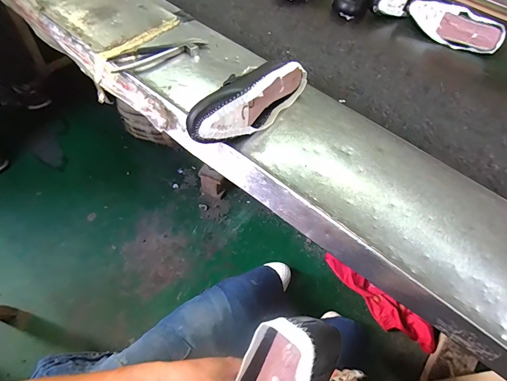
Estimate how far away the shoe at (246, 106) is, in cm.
51.9
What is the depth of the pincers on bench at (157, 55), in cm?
62.4
